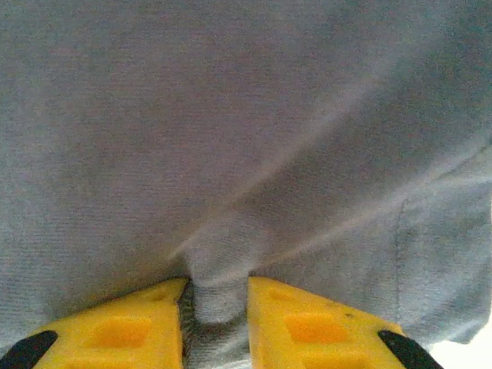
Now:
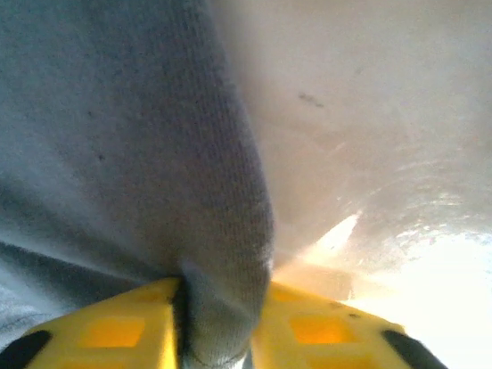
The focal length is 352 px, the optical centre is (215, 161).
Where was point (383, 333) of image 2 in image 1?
on the gripper
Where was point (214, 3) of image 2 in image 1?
out of view
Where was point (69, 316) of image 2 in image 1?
on the gripper
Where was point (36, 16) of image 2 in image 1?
out of view
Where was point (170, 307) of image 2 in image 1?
on the gripper
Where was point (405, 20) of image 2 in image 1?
out of view
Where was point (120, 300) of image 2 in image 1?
on the gripper
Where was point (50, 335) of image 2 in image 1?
on the gripper
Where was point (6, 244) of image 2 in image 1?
out of view
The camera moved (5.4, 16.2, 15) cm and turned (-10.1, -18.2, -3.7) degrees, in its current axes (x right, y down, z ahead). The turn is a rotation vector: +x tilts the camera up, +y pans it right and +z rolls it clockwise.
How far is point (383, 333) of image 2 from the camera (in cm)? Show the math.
Match in image 1: it moves with the camera, so can't triangulate
Depth ≈ 6.2 cm
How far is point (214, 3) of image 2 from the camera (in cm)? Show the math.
Match in image 1: out of view, so can't triangulate
Depth ≈ 4.8 cm
